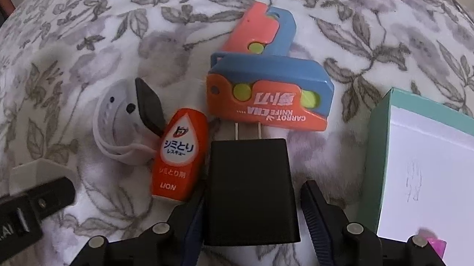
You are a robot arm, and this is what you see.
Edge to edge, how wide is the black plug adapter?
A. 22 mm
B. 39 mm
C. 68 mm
B.
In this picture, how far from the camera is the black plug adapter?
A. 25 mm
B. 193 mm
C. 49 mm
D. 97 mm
D.
